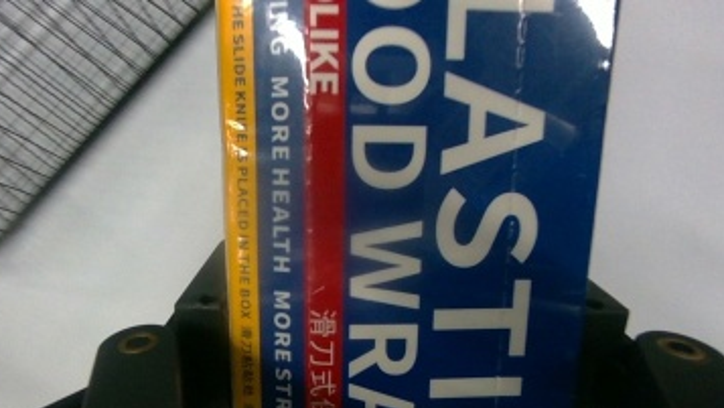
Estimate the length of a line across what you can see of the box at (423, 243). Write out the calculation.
True size ≈ 4.5 cm
Opposite edges: (228, 243), (589, 243)
Size in pixels = 589 - 228 = 361 px
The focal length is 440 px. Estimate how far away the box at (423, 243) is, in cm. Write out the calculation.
Depth = focal length * true size / size in pixels = 440 * 4.5 / 361 = 5.5 cm
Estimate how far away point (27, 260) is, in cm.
25.2
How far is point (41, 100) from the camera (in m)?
0.26
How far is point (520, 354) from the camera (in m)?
0.06
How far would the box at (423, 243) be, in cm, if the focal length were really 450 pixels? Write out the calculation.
Depth = focal length * true size / size in pixels = 450 * 4.5 / 361 = 5.6 cm
